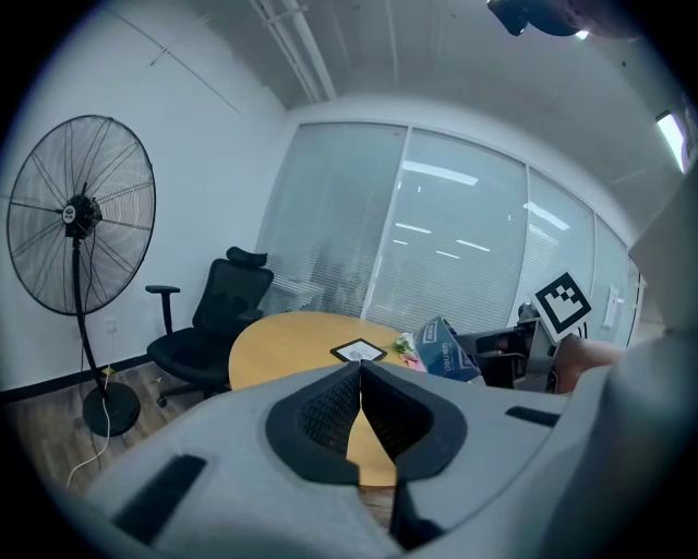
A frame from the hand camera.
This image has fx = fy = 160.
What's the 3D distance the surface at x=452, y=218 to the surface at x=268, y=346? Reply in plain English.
Between the surface at x=452, y=218 and the surface at x=268, y=346, the distance is 1.291 m.
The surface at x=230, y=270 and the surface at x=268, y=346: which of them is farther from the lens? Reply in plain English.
As for the surface at x=230, y=270 and the surface at x=268, y=346, the farther away is the surface at x=230, y=270.
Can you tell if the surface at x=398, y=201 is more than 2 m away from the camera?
no
